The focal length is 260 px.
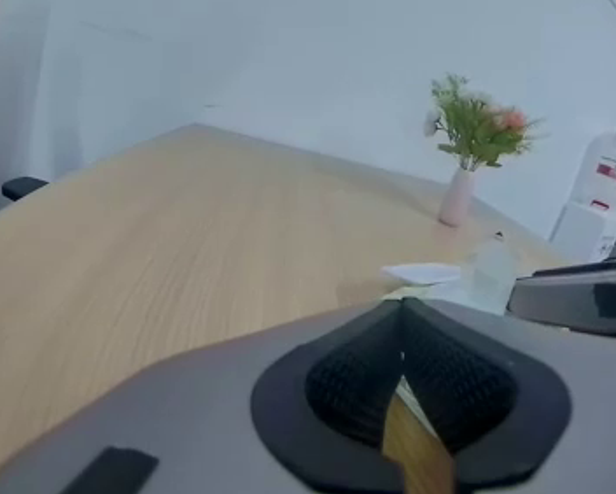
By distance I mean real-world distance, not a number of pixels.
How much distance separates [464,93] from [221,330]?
486 mm

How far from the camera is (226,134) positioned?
75.0 cm

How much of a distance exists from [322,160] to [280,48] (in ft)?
1.217

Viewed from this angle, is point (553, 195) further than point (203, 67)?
Yes

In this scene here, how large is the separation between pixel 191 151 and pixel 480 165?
0.600 metres

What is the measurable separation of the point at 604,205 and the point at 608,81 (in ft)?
2.525

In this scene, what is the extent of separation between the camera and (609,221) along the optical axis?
0.786 metres

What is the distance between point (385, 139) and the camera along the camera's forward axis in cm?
82.3

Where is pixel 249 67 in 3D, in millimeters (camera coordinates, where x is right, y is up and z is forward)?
(-210, 516, 705)

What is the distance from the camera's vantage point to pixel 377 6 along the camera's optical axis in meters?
0.593

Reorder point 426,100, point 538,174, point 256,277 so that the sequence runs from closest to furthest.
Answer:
point 256,277, point 426,100, point 538,174

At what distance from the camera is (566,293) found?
0.318 feet

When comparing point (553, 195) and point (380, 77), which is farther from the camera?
point (553, 195)

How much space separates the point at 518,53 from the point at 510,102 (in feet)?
0.727

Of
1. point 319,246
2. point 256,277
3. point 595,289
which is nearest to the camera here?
point 595,289

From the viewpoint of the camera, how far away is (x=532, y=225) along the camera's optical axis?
107.5 centimetres

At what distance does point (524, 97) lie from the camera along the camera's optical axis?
2.384 ft

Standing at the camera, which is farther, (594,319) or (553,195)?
(553,195)

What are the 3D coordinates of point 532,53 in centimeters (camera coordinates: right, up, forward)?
(89.4, 78.6, 62.2)

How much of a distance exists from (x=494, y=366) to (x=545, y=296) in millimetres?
93

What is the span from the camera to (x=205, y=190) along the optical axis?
397 millimetres

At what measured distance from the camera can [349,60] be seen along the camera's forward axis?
0.691 m

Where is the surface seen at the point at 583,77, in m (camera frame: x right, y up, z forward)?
(1.335, 0.797, 0.645)
